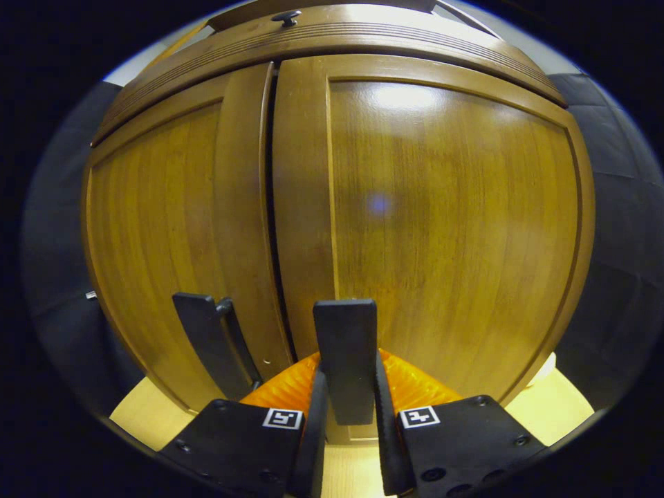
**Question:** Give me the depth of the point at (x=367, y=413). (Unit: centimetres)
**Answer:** 10.5 cm from the camera.

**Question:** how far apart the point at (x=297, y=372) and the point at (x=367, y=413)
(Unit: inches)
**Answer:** Looks like 2.4 in.

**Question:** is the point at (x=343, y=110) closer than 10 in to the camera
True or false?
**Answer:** True

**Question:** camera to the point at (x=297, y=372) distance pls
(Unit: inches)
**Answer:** Somewhere near 4.1 in.

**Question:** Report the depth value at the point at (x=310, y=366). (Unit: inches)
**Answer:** That's 4.4 in.

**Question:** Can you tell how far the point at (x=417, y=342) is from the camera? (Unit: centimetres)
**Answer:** It's about 15.8 cm away.

